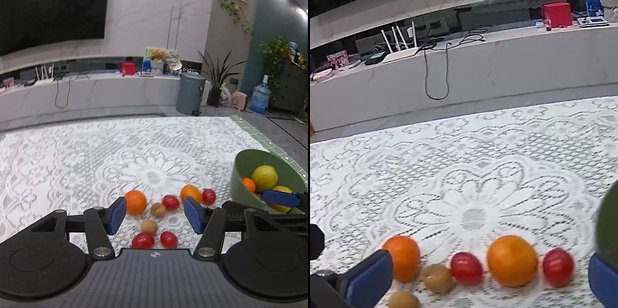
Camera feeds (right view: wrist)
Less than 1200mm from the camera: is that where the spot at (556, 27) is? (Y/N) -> N.
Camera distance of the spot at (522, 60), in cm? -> 169.9cm.
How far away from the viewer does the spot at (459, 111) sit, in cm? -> 179.6cm.
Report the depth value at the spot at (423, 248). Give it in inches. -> 14.1in.
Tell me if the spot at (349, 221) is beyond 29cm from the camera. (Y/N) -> Y.
